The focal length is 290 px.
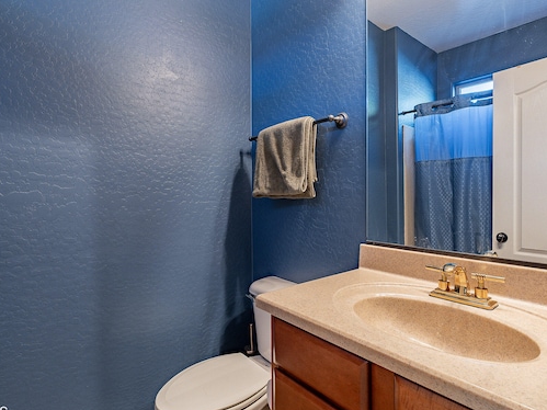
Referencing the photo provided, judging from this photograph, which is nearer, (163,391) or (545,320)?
(545,320)

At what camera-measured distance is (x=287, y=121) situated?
146 cm

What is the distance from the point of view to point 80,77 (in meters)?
1.25

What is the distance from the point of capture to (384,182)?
1149 mm

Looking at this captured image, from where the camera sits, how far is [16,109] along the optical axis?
3.71 ft

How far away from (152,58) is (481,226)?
157 cm

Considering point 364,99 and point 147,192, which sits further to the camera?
point 147,192

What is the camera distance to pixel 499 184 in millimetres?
833

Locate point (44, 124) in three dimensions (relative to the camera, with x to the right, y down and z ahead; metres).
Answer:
(-0.93, -0.33, 1.18)

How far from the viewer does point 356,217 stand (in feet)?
4.00

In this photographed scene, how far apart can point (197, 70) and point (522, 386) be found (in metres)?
1.69

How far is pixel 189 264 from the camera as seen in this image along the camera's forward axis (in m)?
1.56

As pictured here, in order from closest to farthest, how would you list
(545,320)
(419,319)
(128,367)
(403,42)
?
1. (545,320)
2. (419,319)
3. (403,42)
4. (128,367)

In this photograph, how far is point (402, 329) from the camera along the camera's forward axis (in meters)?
0.84

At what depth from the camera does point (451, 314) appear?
0.77 meters

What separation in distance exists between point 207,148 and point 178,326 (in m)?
0.96

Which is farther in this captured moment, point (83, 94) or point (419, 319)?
point (83, 94)

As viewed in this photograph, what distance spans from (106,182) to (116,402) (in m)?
1.01

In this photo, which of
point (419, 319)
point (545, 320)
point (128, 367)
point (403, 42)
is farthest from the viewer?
point (128, 367)

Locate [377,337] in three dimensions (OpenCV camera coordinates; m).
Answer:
(0.21, 0.27, 0.59)

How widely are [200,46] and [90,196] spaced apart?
3.15 feet

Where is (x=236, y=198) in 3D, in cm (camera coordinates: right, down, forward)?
(-22, -4, 173)

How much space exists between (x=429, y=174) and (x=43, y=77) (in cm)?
155
